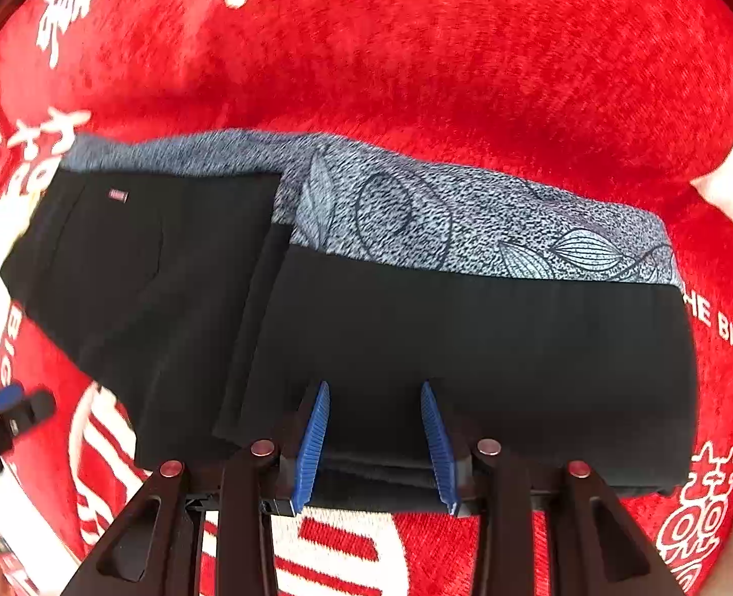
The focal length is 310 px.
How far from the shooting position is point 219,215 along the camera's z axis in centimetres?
16.3

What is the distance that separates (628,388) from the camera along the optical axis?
0.10m

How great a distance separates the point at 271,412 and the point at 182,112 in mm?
279

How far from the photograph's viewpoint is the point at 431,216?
0.13 metres

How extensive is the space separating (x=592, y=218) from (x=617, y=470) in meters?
0.13

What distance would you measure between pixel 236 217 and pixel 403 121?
0.13m

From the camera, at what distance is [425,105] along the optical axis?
0.17 m

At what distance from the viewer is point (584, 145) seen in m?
0.15

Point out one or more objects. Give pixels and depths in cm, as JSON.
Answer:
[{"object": "patterned fabric", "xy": [431, 219], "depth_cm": 13.1}, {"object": "folded pants", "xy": [431, 351], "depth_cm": 12.1}, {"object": "cloth-covered tabletop", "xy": [431, 66], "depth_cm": 14.3}]

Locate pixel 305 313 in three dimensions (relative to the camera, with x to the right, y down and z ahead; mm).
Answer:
(-25, 6, 129)

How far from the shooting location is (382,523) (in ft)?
0.39

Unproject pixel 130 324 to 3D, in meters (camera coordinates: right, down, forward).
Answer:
(-0.139, 0.014, 0.145)

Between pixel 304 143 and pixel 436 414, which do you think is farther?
pixel 304 143

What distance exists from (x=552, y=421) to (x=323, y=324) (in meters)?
0.11

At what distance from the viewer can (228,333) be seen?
137 millimetres

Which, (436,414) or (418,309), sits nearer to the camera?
(436,414)

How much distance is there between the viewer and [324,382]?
10.9 centimetres

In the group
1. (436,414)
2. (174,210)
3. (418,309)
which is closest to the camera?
(436,414)
